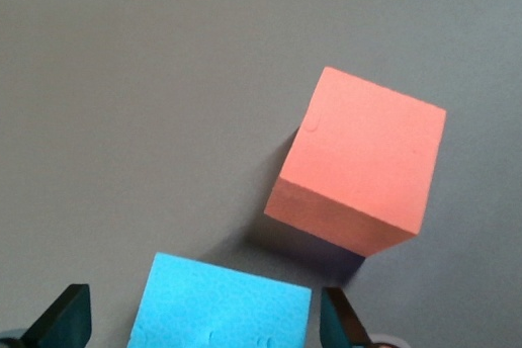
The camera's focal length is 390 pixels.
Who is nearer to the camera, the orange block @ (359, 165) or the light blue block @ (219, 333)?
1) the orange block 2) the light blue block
2
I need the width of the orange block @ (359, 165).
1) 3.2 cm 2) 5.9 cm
2
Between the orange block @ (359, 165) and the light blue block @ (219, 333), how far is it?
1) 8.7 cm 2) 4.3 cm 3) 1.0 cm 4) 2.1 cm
1
